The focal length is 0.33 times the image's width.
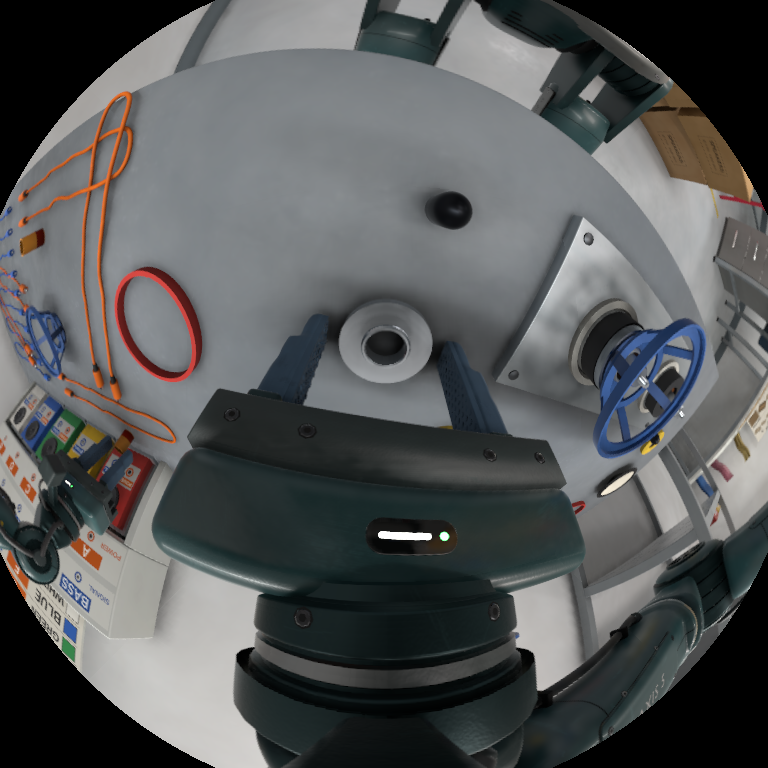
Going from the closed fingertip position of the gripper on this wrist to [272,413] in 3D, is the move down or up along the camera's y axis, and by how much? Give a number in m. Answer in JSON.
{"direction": "down", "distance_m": 0.033}

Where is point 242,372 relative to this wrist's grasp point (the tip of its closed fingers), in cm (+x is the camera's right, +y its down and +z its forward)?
(-10.8, 1.7, 1.9)

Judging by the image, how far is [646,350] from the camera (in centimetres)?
7.1

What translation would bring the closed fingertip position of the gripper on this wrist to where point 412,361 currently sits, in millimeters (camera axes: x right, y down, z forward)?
(16, 12, 3)

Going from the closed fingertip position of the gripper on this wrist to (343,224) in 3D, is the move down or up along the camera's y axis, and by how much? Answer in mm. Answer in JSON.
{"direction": "up", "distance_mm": 56}

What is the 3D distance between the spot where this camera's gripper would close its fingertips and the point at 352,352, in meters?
0.021

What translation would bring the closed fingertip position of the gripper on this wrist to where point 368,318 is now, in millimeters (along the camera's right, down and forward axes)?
(-10, -10, -15)

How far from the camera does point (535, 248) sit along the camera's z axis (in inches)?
4.43

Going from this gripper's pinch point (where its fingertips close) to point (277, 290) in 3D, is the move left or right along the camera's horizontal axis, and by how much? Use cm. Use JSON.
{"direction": "left", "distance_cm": 6.3}

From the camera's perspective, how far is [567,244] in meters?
0.102

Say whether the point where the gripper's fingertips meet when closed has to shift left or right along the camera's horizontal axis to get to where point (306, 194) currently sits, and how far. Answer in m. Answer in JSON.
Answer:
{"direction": "left", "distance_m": 0.040}

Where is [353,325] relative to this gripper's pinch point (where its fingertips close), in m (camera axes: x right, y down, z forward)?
(-0.018, -0.007, -0.012)

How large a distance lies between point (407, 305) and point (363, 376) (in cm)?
5.4

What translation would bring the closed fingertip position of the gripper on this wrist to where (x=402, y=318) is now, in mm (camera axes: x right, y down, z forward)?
(9, -10, -15)

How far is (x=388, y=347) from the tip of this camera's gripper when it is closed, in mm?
8

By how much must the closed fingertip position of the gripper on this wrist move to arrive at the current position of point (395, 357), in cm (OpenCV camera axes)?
(0.6, 0.9, 0.5)

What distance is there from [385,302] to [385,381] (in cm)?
5.3

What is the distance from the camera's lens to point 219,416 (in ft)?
0.180

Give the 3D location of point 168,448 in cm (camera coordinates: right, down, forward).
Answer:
(-29.5, 8.8, 24.9)

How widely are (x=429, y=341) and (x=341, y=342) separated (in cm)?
5.1
